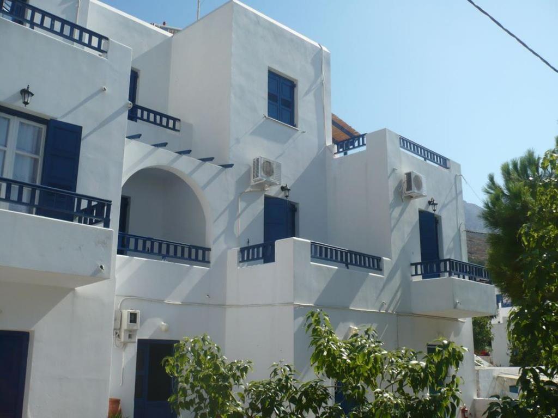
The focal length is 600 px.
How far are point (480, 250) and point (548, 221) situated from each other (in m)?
35.0

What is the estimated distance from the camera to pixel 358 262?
542 inches

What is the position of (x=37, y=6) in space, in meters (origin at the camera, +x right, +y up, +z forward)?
(-4.89, 4.11, 12.25)

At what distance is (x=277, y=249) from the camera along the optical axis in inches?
482

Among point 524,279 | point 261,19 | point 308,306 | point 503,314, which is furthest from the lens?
point 503,314

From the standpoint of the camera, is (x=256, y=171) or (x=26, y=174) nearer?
(x=26, y=174)

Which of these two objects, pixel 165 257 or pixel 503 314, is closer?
pixel 165 257

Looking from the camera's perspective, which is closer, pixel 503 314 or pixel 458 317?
pixel 458 317

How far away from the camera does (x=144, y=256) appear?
13.1 m

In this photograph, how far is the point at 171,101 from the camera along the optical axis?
1574 centimetres

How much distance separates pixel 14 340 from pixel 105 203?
2445mm

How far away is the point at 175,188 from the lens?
562 inches

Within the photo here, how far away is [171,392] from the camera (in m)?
11.7

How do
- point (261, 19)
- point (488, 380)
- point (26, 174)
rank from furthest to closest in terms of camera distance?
point (488, 380)
point (261, 19)
point (26, 174)

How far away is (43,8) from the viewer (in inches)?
484

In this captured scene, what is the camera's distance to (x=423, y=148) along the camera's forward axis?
17422 millimetres

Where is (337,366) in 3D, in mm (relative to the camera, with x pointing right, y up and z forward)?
(613, -1661, 6379)

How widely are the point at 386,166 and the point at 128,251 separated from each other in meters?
6.74

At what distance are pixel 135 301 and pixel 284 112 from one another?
680 cm

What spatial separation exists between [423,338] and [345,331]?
3.16 metres

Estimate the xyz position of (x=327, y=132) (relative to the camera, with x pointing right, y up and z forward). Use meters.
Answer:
(1.35, 2.14, 16.89)

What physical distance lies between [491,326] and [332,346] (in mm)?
26403

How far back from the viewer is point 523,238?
18.4ft
